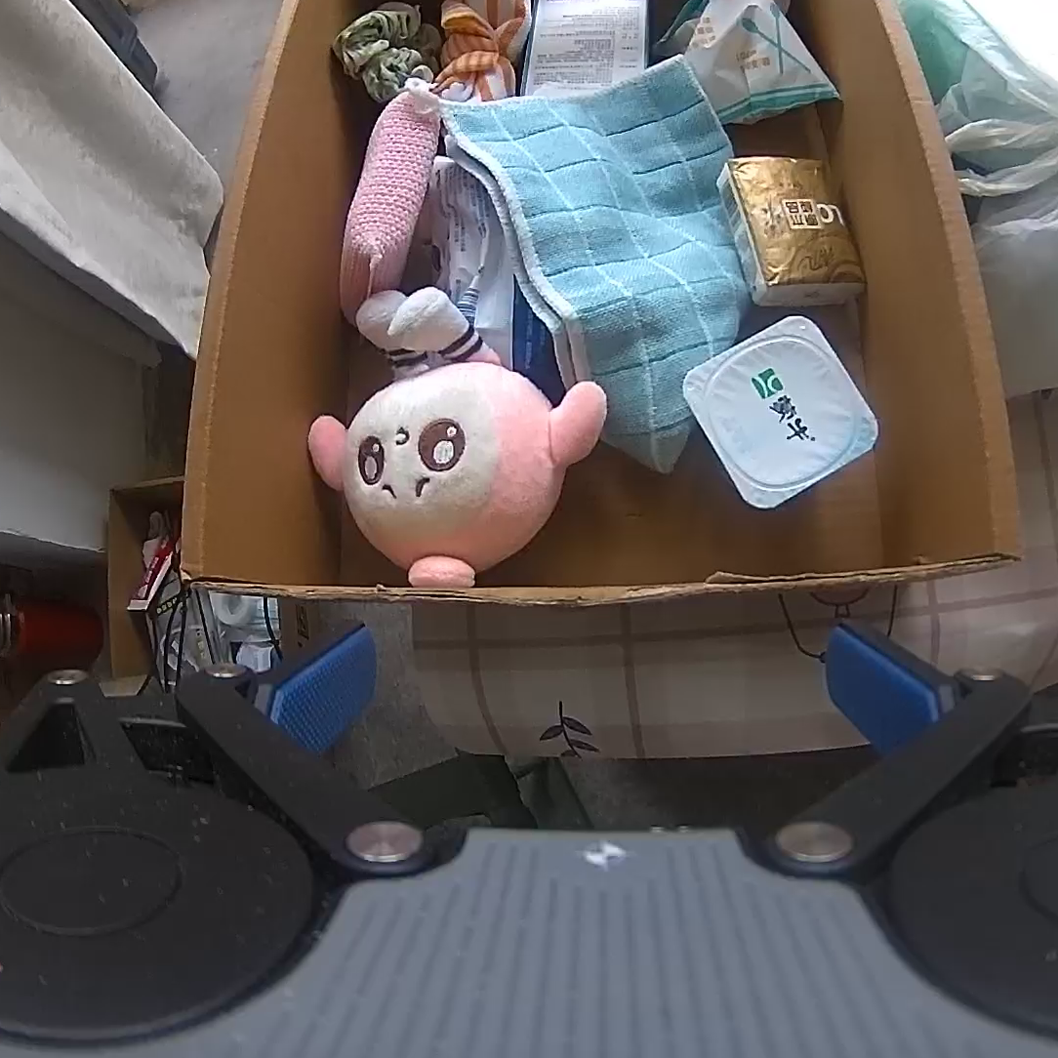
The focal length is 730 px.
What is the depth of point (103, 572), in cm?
74.1
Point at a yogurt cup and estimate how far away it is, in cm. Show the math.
Position in the image: (779, 408)
Opposite edges: (740, 342), (822, 481)
Size in pixels = sqrt((822 - 740)^2 + (481 - 342)^2) = 161 px
Real size ≈ 6.4 cm
Distance = focal length * real size / size in pixels = 730 * 6.4 / 161 = 29.0 cm
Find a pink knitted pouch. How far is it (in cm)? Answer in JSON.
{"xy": [390, 194], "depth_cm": 29.6}
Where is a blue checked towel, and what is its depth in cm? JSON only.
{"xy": [623, 233], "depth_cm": 32.0}
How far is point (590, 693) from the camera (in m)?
0.334
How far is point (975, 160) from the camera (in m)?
0.262
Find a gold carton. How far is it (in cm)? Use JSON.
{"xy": [794, 228], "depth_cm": 32.2}
